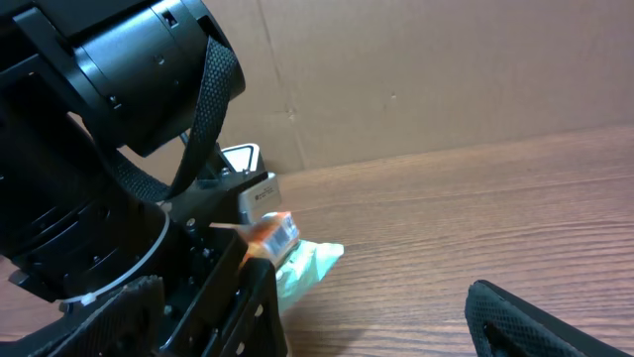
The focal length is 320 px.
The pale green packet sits 0.13 m from the gripper's fingertips.
